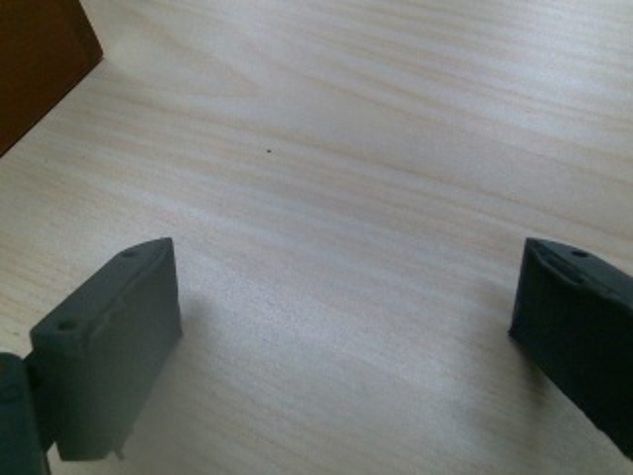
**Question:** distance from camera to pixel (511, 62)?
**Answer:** 148 mm

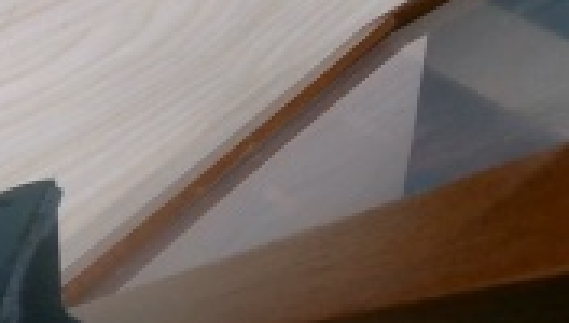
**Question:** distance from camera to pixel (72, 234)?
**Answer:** 260 mm

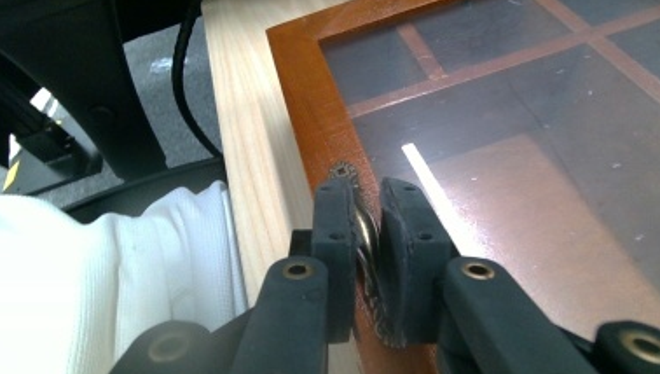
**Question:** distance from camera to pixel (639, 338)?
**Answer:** 54 mm

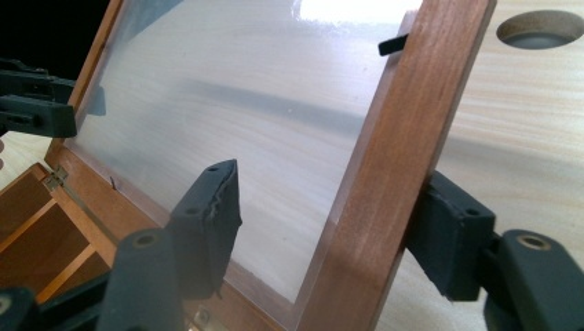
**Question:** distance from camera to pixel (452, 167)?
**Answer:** 167 mm

